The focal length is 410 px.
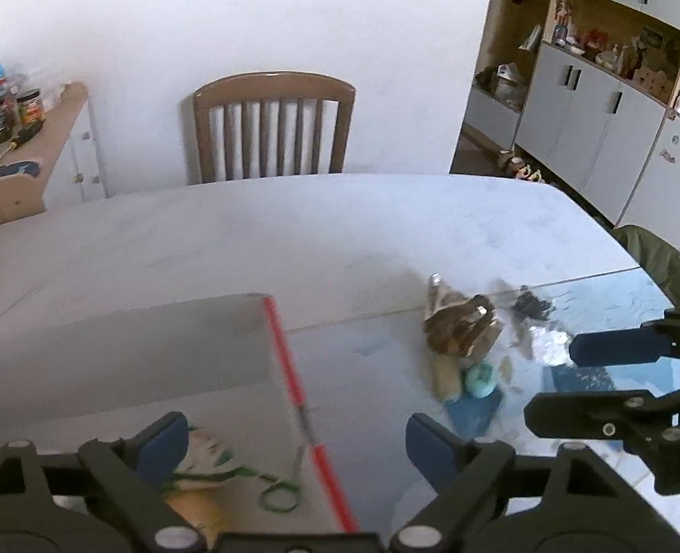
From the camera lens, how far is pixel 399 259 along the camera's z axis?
0.521 meters

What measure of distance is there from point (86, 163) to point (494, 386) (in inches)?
39.37

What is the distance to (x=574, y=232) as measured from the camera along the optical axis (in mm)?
668

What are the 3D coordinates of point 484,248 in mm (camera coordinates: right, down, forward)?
(209, -43, 571)

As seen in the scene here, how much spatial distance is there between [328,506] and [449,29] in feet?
4.744

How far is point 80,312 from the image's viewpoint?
388 millimetres

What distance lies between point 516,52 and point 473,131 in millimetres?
757

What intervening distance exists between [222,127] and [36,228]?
27.37 inches

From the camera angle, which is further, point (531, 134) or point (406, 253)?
point (531, 134)

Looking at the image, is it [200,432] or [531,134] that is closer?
[200,432]

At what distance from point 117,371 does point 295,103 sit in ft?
3.354

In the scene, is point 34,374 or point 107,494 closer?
point 107,494

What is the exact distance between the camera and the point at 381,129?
138.3 cm

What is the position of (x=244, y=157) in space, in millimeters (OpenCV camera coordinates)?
(-271, -351, 1150)

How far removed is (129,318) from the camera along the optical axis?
0.262 meters

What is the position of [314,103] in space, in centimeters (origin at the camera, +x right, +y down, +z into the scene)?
(-6.6, -50.8, 113.7)

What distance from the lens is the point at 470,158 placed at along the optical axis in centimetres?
269.5

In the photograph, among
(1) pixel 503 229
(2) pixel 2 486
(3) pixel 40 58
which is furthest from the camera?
(3) pixel 40 58

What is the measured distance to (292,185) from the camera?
61.9 cm

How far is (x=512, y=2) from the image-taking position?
2.467 meters

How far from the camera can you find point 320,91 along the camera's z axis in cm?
107.0

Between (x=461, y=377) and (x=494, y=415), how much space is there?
52 millimetres

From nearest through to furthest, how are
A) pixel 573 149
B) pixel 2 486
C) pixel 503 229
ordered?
pixel 2 486, pixel 503 229, pixel 573 149
